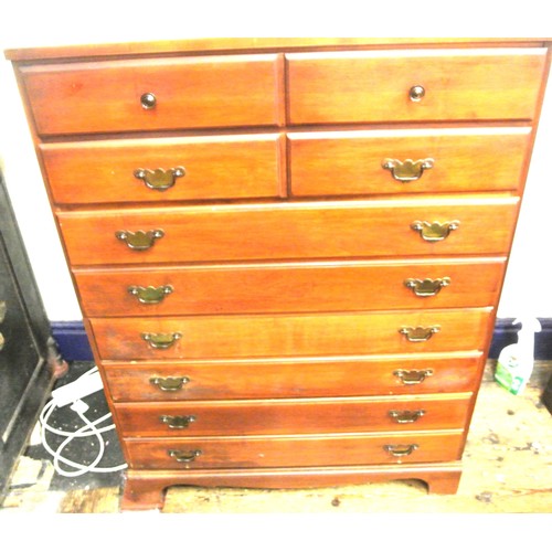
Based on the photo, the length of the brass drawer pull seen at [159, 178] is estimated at 0.09 meters.
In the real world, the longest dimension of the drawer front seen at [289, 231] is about 0.84 meters.
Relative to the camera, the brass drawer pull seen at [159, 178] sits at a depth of 1.37 meters.
